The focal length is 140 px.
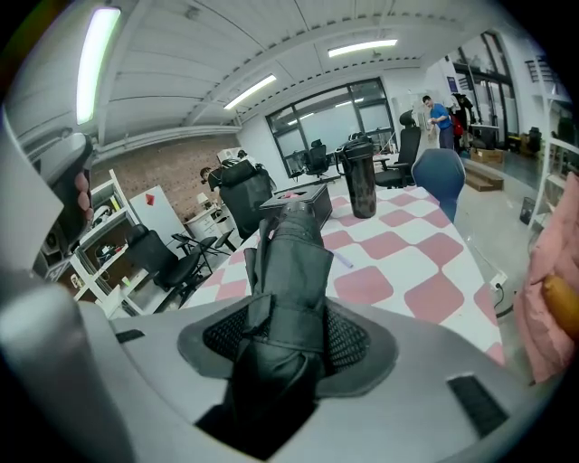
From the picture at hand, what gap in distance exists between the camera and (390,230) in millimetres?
274

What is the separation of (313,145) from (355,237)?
4045 mm

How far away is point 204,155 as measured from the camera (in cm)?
302.0

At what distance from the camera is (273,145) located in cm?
402.0

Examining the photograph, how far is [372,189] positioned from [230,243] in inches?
45.97

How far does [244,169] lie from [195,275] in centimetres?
171.9

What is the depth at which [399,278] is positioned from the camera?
6.94 inches

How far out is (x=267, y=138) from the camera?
155.69 inches

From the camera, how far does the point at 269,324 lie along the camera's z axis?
0.074 m

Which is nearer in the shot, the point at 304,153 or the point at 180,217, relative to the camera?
the point at 180,217

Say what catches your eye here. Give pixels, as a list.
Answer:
- umbrella [294, 263]

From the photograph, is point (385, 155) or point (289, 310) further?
point (385, 155)

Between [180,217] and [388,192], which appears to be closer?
[388,192]

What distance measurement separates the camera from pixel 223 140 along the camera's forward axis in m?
3.575

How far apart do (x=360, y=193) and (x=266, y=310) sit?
34.7cm

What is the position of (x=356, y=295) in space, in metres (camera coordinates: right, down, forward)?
(0.106, 0.101, 0.188)

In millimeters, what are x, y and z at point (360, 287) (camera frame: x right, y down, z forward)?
(116, 92, 197)

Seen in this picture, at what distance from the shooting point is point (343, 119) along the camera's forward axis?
319.9 centimetres
